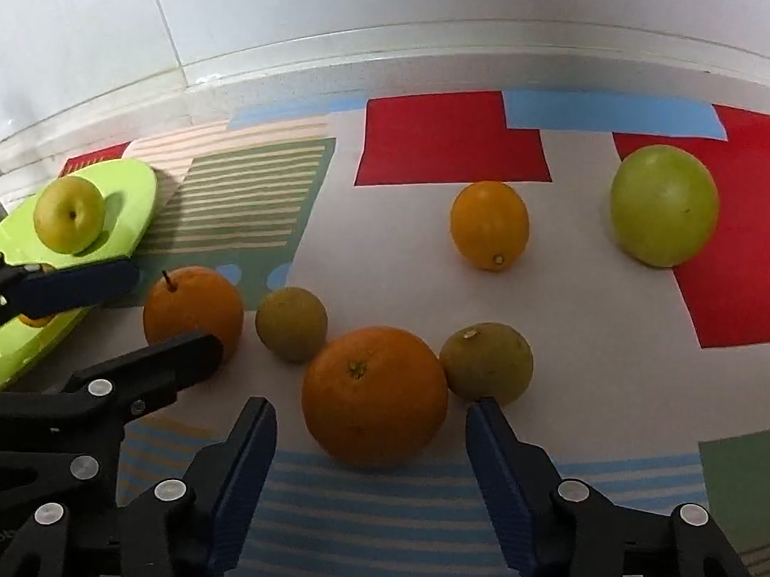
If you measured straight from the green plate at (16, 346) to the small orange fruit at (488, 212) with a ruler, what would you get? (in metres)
0.25 m
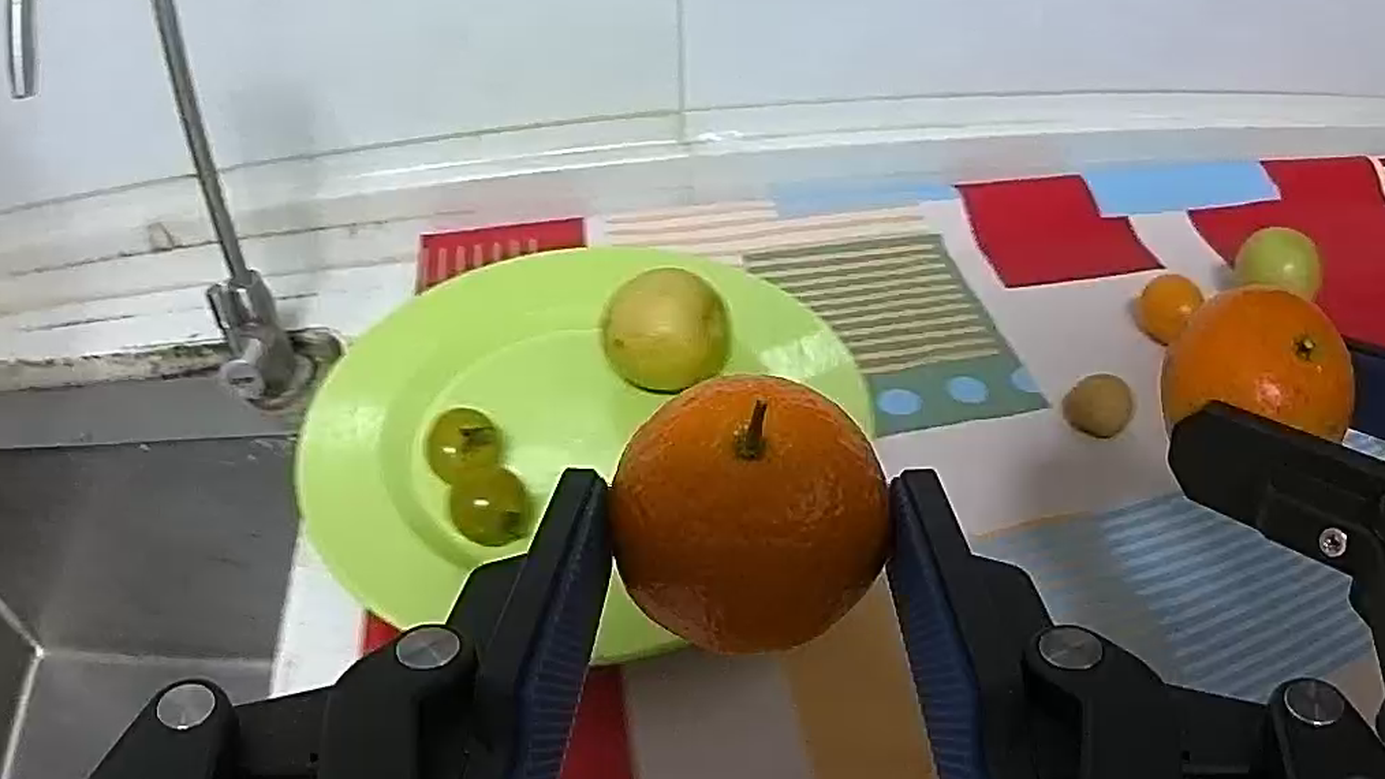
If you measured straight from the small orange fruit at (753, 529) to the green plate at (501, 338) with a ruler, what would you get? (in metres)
0.28 m
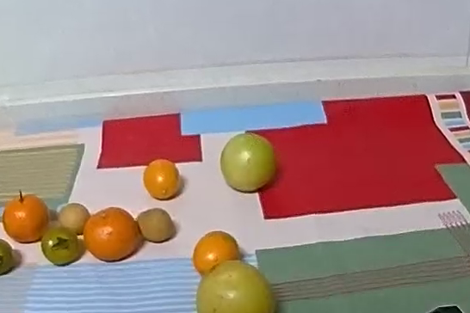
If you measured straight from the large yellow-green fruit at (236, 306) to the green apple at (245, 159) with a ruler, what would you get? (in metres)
0.17 m
